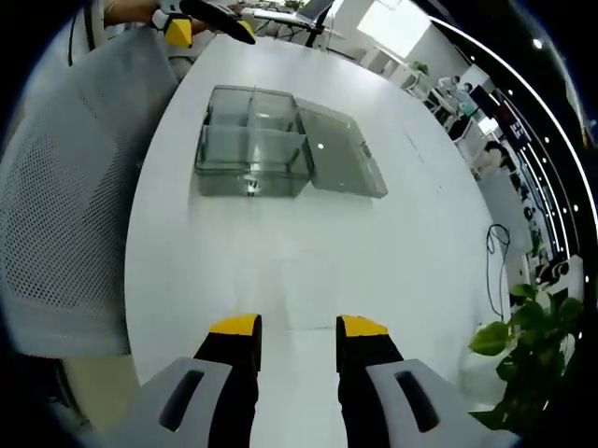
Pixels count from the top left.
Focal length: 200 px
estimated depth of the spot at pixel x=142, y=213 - 157 millimetres
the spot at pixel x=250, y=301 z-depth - 167 millimetres
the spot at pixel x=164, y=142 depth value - 195 millimetres
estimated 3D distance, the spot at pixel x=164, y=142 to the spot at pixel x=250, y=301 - 223 millimetres
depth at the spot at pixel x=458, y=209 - 412 millimetres
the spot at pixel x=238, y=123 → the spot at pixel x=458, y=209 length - 557 millimetres
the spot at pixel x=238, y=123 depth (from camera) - 245 millimetres
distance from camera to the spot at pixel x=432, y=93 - 2133 millimetres
